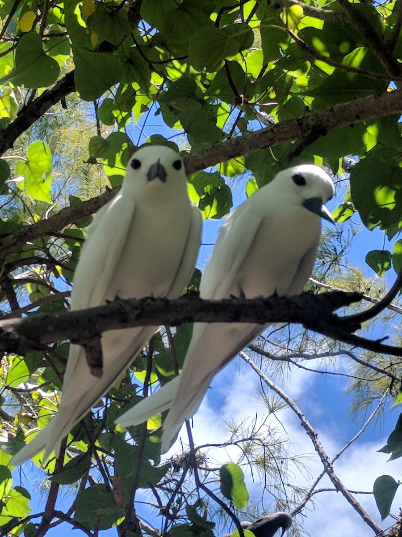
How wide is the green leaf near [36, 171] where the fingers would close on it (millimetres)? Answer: 39 mm.
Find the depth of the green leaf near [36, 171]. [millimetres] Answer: 843 mm.
